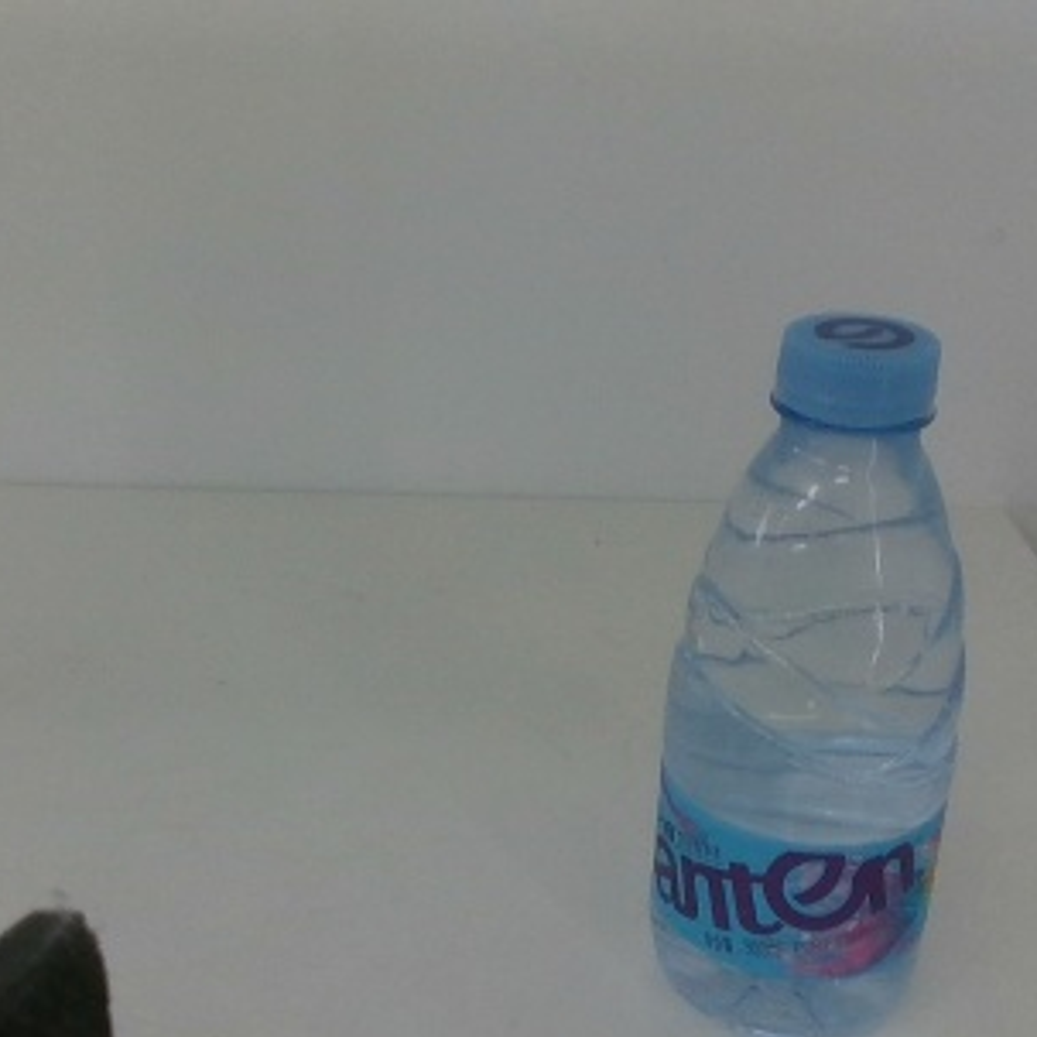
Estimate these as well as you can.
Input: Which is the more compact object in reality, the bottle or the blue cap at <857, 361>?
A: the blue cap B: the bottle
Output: A
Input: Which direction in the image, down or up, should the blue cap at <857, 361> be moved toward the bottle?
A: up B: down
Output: B
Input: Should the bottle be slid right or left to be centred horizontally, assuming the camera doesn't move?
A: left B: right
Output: A
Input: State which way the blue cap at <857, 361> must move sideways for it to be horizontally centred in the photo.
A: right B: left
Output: B
